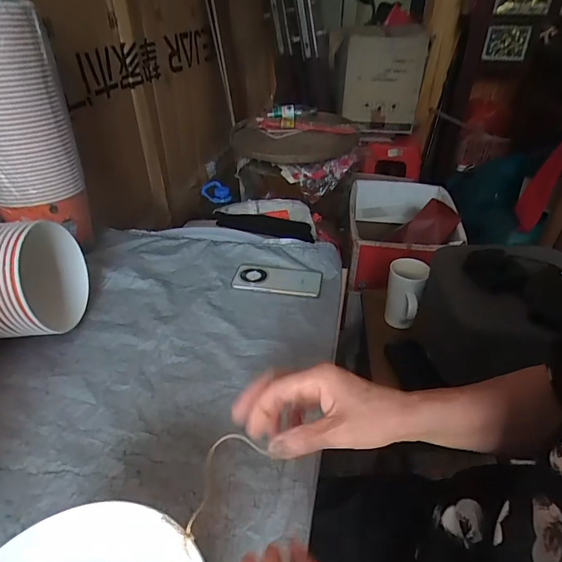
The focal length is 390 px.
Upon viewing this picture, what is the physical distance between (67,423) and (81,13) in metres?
0.83

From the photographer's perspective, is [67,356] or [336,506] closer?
[336,506]

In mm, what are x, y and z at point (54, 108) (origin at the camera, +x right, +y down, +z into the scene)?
(-381, -291, 660)

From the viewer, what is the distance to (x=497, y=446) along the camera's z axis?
37.6 centimetres

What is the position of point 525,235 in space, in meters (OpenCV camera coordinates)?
(1.032, -0.190, 1.653)

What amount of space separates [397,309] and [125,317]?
56.0cm

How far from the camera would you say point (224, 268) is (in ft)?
2.49

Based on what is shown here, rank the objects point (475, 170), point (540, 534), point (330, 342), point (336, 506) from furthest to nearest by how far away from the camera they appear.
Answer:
point (475, 170) > point (330, 342) > point (336, 506) > point (540, 534)

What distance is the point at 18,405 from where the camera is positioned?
0.50m

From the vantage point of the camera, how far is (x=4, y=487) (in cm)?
41.1

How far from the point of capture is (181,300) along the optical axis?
0.68 m

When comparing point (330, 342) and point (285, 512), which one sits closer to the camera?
point (285, 512)

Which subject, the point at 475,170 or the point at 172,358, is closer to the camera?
the point at 172,358

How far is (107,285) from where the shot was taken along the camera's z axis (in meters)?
0.70

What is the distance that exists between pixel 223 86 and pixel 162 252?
889 mm

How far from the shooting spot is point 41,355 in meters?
0.57

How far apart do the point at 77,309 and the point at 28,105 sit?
0.34 metres

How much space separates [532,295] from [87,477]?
70.2 cm

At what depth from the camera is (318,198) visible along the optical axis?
1.51 metres

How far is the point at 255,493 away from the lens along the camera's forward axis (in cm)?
42.1

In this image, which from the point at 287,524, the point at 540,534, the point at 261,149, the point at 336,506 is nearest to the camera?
the point at 540,534

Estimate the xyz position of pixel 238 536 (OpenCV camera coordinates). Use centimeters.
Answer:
(-4.2, 25.1, 38.5)

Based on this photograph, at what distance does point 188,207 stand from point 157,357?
1112mm
